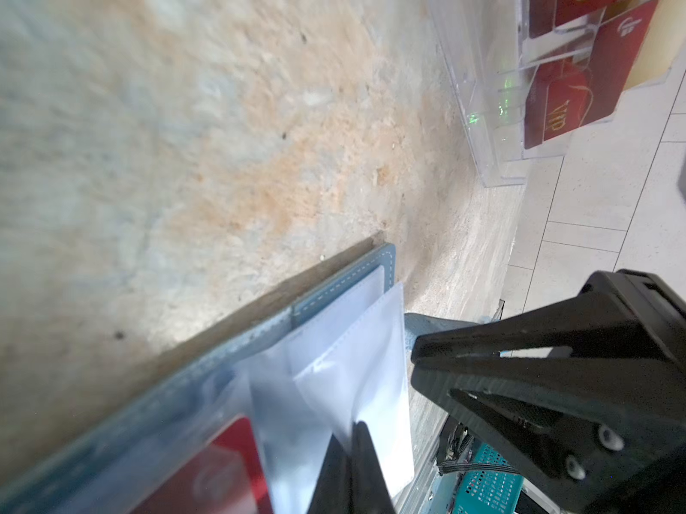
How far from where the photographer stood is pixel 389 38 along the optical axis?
0.320 feet

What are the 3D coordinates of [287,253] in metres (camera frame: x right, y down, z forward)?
(-0.015, 0.000, 0.079)

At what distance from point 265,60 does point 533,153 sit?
0.782ft

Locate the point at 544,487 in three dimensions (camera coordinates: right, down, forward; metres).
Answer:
(0.078, 0.083, 0.104)

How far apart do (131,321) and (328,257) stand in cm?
5.5

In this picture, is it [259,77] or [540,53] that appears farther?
[540,53]

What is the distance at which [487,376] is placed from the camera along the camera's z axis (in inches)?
3.87

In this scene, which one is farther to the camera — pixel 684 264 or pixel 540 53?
pixel 684 264

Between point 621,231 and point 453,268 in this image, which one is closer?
point 453,268

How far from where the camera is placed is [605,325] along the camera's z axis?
0.10 meters

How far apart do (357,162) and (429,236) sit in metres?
0.09

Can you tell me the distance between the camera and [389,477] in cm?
12.7

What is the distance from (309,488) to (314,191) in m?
0.09

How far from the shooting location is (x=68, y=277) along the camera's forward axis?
0.04 m

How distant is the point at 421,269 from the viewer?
169 millimetres

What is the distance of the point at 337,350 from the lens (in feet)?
0.30

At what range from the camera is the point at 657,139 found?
1.550 feet
